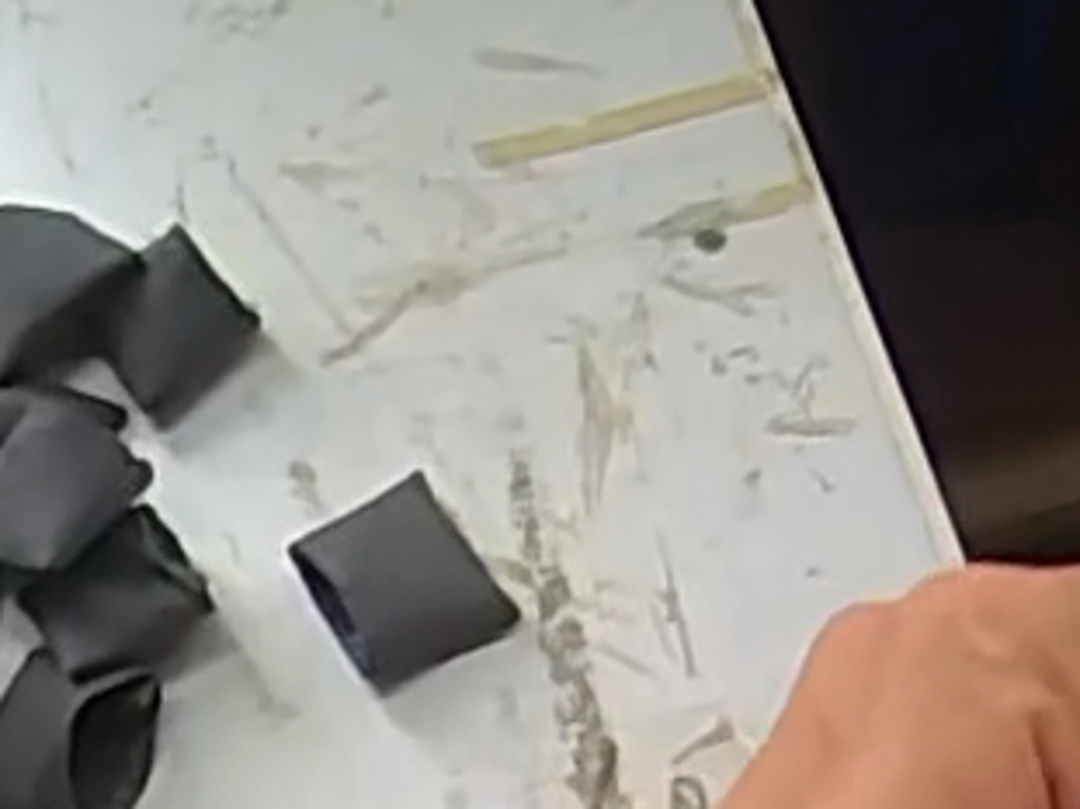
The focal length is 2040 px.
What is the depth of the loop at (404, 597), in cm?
45.1
